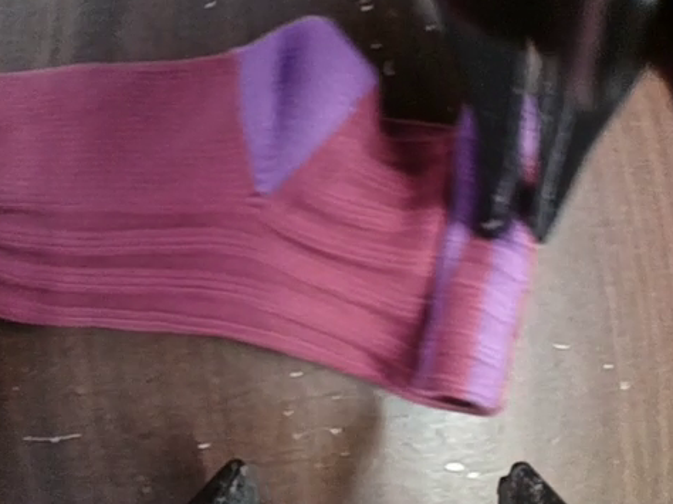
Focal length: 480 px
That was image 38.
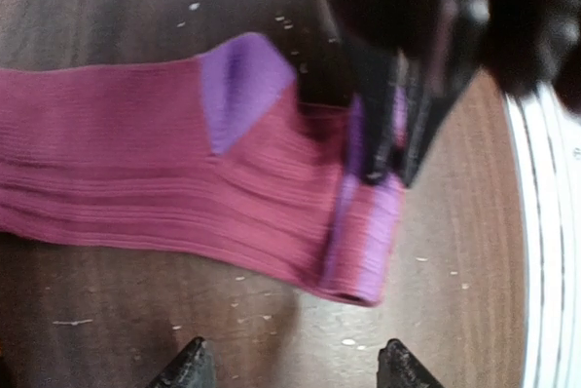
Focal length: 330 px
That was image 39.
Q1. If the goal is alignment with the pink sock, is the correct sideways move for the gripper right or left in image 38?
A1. Left

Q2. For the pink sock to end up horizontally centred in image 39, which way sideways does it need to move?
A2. Right

